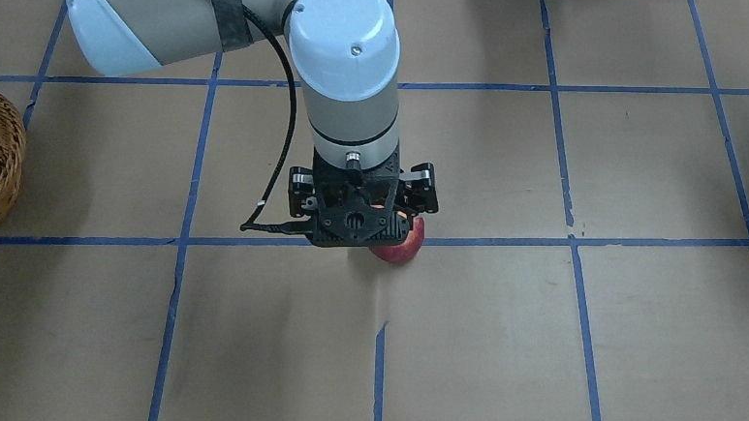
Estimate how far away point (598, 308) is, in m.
0.825
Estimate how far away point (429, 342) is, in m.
0.794
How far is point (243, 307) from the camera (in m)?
0.804
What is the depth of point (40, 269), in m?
0.818
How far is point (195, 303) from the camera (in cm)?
80.2
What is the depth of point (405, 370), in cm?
77.5
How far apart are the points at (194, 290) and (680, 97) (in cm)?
71.3
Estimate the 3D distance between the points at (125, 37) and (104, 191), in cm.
43.8
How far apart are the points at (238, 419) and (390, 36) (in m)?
0.500
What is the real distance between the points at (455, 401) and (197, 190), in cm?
42.1
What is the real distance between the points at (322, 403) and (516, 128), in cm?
43.7
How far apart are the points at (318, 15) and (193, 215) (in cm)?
48.7
